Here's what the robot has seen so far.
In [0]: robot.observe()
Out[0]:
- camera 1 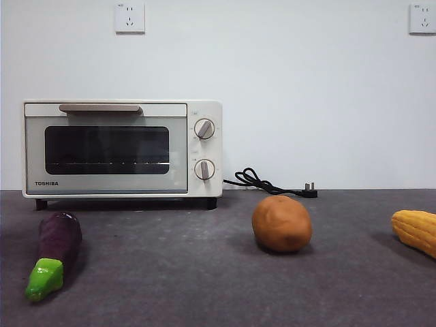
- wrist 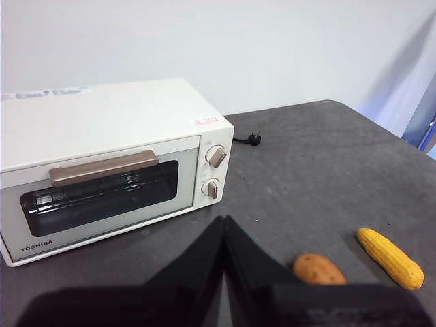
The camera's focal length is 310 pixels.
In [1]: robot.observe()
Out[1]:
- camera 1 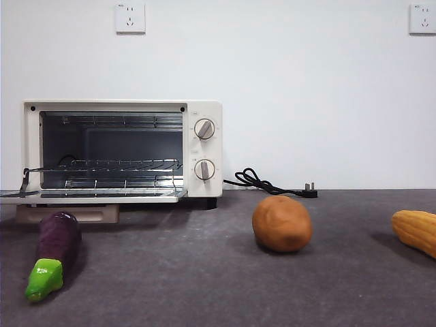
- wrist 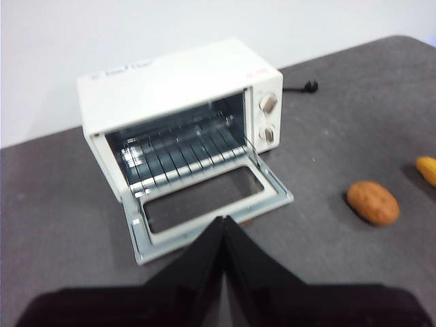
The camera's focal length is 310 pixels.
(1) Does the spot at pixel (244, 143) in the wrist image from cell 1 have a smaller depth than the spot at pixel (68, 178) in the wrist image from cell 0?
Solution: No.
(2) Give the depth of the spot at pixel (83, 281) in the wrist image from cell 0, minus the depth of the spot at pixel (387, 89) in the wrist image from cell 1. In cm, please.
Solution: -37.7cm.
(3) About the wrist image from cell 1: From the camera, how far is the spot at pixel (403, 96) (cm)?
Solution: ~82.4cm.
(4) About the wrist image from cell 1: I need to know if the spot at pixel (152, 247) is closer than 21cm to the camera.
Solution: No.
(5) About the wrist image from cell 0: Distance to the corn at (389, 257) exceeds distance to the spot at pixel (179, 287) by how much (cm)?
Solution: ~49.3cm.
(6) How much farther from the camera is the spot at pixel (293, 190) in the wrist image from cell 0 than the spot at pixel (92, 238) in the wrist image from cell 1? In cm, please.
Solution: 13.0cm.
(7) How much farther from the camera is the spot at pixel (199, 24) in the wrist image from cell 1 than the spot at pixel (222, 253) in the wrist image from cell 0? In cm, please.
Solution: 71.0cm.
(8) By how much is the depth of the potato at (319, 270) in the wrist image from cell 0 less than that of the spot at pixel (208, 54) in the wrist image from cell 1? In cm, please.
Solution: 16.5cm.
